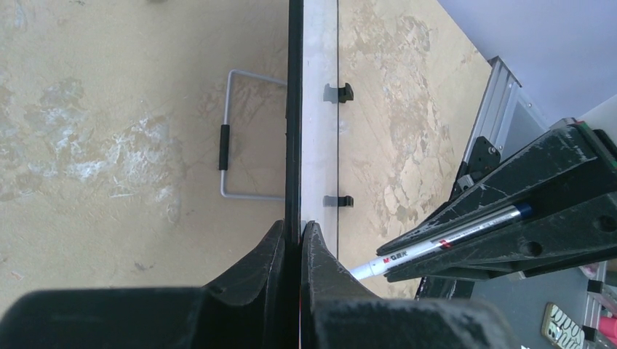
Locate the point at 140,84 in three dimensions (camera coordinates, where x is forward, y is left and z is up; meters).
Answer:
(0.327, 0.183, 0.098)

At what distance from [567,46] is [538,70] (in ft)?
0.23

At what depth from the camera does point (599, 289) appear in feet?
2.37

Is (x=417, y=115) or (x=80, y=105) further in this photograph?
(x=417, y=115)

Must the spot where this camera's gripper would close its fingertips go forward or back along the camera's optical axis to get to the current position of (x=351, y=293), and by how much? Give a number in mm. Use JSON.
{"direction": "back", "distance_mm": 74}

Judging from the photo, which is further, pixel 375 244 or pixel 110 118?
pixel 375 244

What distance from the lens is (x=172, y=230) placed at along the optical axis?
328 millimetres

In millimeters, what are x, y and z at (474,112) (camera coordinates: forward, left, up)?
(611, -317, 128)

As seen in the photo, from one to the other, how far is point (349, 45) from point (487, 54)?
0.38 metres

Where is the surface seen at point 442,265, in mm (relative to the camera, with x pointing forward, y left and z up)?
(180, -75, -51)

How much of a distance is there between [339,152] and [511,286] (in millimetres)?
454

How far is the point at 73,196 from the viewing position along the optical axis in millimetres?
290

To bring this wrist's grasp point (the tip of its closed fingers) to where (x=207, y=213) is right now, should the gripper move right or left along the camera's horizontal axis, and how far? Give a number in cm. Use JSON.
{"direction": "left", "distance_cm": 11.0}

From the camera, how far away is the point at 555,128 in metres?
0.16

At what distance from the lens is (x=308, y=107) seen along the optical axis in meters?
0.13

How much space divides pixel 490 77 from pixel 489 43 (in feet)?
0.23

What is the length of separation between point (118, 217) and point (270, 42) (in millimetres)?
274

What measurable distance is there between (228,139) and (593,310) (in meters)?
0.93

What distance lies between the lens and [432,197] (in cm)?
52.8

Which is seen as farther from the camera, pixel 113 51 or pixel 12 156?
pixel 113 51

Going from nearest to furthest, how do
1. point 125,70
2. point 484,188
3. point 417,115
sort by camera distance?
point 484,188 → point 125,70 → point 417,115

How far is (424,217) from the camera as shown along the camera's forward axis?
0.51m

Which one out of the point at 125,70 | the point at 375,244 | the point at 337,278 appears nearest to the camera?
the point at 337,278

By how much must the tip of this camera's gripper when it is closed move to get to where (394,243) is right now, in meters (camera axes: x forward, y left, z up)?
(0.045, -0.058, -0.017)

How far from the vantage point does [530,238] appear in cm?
16.1

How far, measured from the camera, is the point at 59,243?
11.09 inches

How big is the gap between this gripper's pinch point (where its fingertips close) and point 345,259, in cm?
30.1
